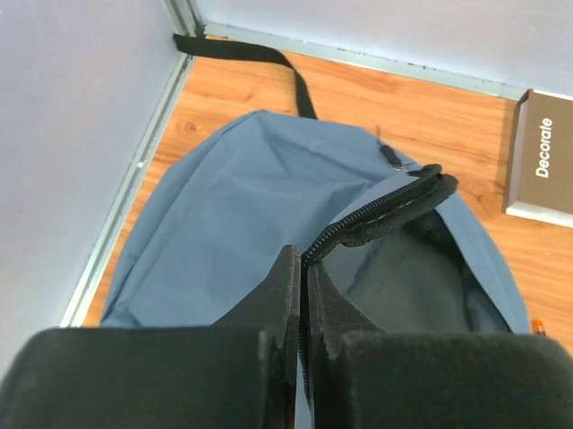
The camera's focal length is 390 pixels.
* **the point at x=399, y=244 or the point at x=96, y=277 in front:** The point at x=399, y=244.
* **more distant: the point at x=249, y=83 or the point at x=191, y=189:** The point at x=249, y=83.
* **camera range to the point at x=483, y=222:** 45.9 cm.
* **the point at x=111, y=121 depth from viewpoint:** 50.0 cm.
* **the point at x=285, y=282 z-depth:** 11.1 cm.
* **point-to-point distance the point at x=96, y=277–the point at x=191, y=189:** 16.4 cm.
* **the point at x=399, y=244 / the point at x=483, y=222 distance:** 13.6 cm.
